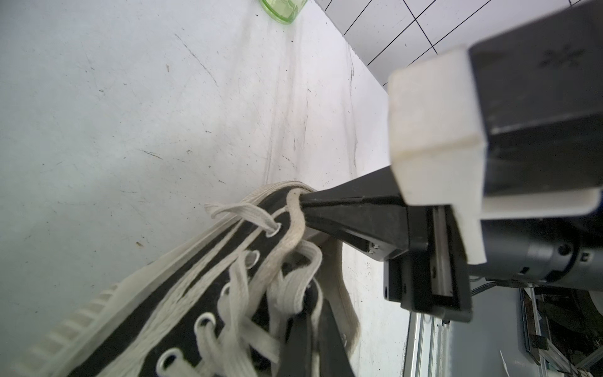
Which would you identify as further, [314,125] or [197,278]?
[314,125]

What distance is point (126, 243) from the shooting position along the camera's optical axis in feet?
0.502

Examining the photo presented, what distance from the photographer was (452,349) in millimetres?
349

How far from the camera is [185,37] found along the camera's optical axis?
216 millimetres

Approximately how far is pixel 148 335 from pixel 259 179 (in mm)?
159

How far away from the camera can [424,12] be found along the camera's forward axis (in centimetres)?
38.1

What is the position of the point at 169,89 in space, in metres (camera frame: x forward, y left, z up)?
(0.195, 0.131, 0.086)

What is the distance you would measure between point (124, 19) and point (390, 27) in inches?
16.81

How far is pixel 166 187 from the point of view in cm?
17.5

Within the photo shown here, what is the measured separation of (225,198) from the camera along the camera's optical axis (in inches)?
7.91

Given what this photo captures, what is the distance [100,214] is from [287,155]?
17.0cm

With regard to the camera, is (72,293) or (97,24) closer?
(72,293)

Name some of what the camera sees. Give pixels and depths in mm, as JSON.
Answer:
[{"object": "black-and-white laced shoe", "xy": [201, 286], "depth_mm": 91}]

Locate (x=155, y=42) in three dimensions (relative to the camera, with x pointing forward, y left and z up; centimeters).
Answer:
(19.7, 14.5, 12.8)

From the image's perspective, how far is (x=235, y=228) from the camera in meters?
0.116

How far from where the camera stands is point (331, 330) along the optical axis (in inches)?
2.75

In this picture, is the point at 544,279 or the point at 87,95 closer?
the point at 544,279

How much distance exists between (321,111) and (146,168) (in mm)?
222
